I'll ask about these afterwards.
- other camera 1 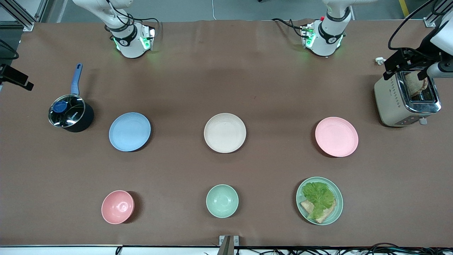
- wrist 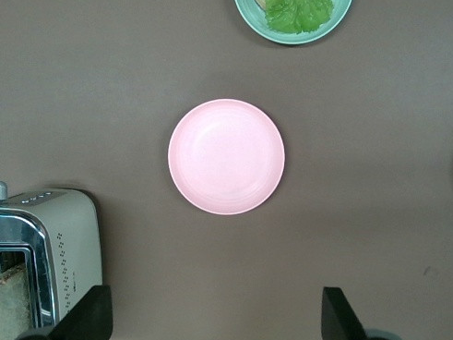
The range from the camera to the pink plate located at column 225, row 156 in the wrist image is 63.4 centimetres.
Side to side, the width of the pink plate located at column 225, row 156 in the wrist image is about 20.3 centimetres.
